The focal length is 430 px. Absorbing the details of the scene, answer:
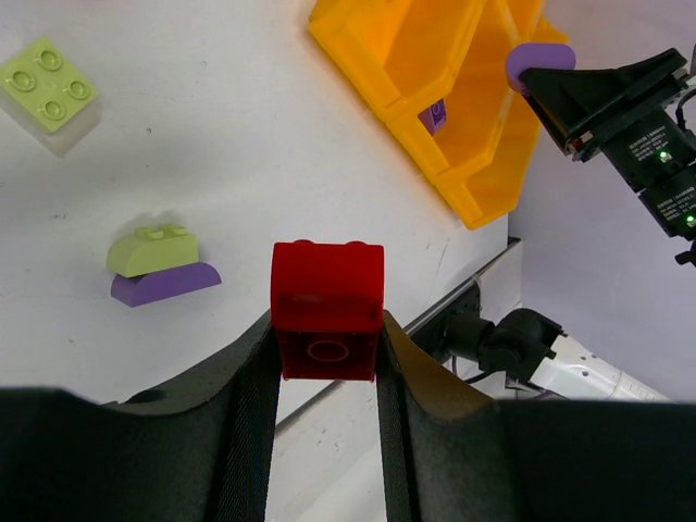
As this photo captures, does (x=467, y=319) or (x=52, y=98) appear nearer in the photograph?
(x=52, y=98)

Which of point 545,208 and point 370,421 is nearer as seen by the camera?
point 370,421

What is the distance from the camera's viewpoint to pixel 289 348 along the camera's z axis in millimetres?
129

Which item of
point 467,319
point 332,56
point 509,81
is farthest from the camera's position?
point 467,319

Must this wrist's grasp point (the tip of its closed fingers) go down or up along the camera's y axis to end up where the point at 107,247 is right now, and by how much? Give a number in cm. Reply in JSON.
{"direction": "up", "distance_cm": 2.8}

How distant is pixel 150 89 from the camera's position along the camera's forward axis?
0.271 m

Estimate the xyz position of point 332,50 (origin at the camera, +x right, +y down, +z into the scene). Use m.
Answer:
(-0.012, -0.175, 0.348)

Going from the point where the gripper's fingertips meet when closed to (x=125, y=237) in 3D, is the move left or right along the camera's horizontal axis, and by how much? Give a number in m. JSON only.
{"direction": "left", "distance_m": 0.135}

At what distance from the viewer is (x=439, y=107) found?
18.97 inches

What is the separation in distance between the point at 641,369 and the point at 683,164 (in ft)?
1.760

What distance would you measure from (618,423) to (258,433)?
0.082 meters

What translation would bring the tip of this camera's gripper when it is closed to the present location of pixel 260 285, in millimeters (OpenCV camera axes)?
(-68, 1, 216)

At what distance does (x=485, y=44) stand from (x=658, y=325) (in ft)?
1.818

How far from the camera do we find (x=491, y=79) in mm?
502

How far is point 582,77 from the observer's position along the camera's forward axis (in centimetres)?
37.7

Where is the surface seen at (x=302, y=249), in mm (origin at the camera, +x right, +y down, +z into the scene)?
(-12, -4, 118)

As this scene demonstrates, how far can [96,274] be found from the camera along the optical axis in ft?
0.871

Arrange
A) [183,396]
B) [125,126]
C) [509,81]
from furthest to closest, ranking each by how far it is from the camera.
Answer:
[509,81] → [125,126] → [183,396]

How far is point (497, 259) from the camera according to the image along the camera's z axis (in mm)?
745

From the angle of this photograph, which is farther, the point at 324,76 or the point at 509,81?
the point at 509,81

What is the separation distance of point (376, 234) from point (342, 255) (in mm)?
363

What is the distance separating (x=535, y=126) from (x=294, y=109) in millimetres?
377

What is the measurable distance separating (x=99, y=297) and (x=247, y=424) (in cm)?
22.8

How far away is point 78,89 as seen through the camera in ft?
0.687

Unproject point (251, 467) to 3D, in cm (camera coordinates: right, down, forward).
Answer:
(-2.1, 4.4, 9.3)

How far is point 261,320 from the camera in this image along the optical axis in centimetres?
13.1

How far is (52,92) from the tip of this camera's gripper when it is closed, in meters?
0.175
